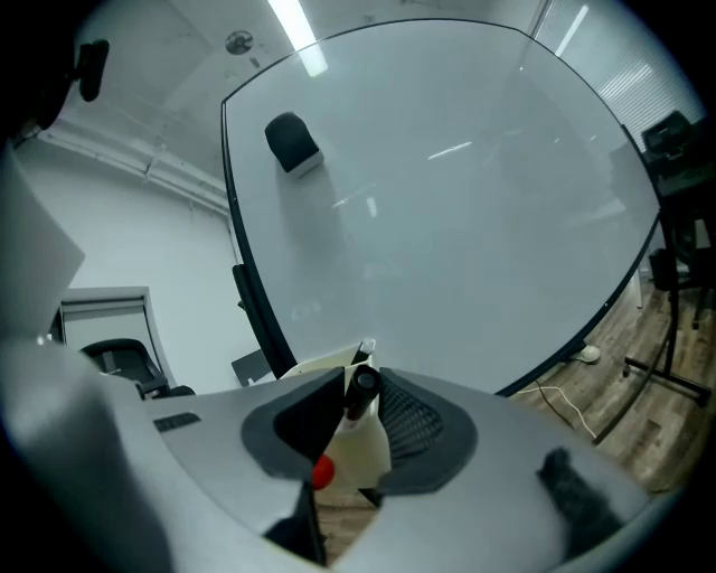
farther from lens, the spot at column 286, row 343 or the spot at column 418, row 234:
the spot at column 286, row 343
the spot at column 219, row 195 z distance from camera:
160.8cm
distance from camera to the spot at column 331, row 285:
19.9cm
